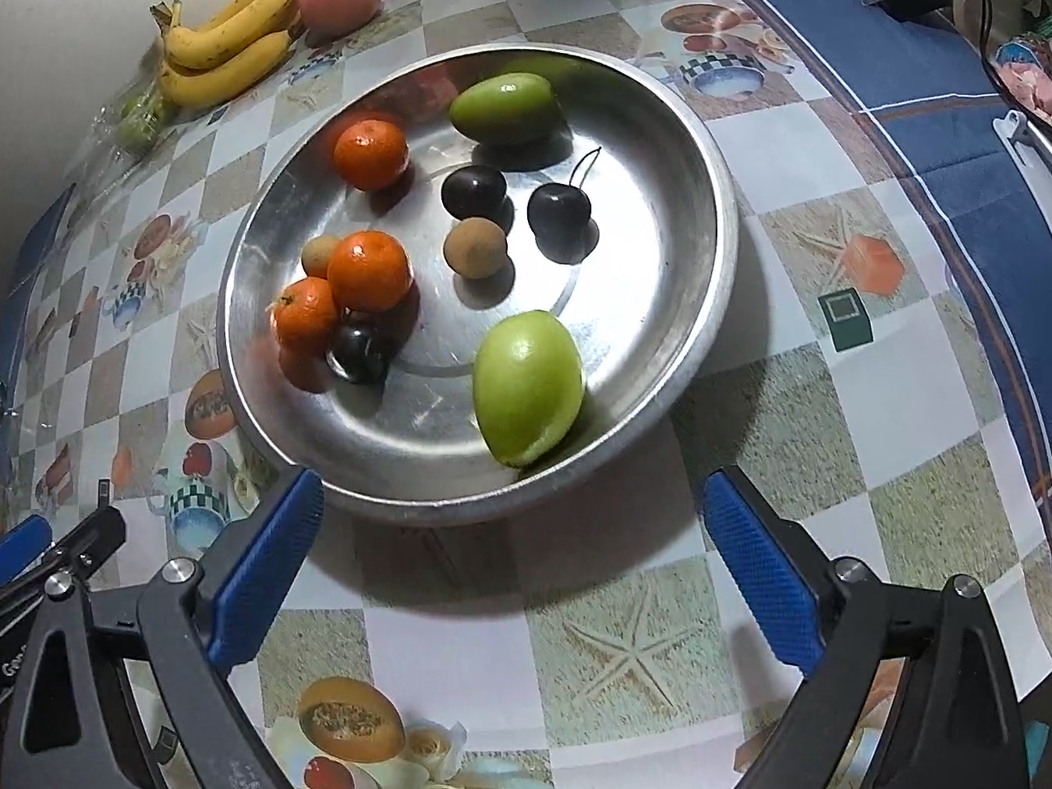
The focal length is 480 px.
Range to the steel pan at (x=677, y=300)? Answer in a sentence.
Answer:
Its depth is about 17.9 centimetres.
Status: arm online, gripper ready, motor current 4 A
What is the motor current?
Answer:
4 A
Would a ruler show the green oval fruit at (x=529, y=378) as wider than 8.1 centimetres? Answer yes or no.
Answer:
No.
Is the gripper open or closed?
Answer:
The gripper is open, with its jaws spread apart.
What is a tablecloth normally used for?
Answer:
It is used to cover and protect a table.
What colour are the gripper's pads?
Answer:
The gripper's pads are blue.
